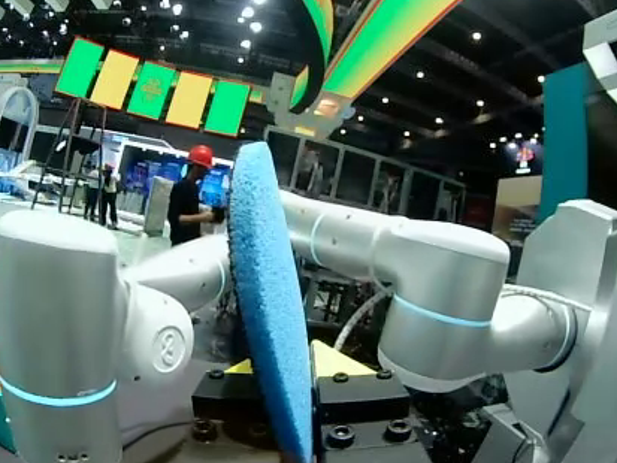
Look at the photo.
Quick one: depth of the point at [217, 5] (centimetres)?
I'd estimate 477.3 cm.

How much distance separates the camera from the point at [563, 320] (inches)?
The camera is 12.4 in from the point at [563, 320].

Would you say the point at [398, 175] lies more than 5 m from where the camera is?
no

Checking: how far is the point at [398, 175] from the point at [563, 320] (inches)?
Roughly 86.5 in in a straight line.

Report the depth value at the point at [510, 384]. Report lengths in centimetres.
Depth: 41.7 cm.

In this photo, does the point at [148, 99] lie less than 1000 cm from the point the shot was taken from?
yes

